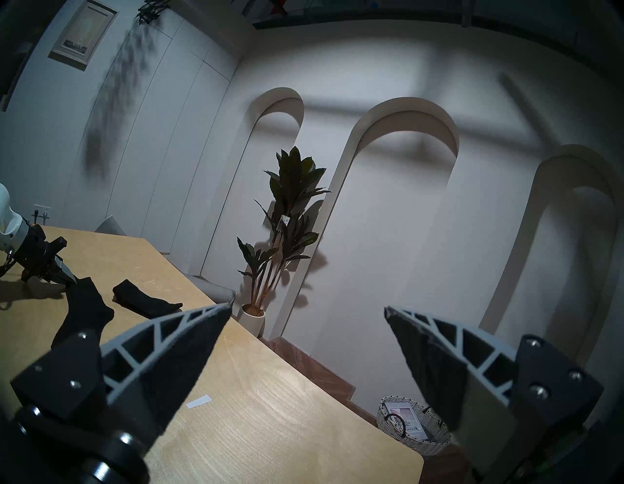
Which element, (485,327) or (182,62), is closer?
(485,327)

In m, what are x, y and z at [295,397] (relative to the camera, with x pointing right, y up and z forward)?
(-0.026, -0.311, 0.446)

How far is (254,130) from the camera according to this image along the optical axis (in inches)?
101.63

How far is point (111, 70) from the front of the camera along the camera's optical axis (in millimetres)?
1559

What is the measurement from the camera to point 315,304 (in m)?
2.02

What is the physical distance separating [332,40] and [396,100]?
3.252ft

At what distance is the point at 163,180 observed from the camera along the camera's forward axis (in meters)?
2.42

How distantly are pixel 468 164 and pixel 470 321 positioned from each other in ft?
3.21

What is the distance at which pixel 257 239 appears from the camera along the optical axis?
7.800 ft

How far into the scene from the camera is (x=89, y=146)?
1.69 metres

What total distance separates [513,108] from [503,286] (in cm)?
117.2

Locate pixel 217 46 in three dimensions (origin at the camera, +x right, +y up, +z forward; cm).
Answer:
(-98.7, 210.6, 223.3)

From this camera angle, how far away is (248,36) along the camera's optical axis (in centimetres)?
245.1

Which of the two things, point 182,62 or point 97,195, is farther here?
point 182,62

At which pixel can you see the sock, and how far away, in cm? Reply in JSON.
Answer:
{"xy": [84, 310], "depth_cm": 40.0}

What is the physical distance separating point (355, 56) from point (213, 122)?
5.593ft

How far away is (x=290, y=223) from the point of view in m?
1.84
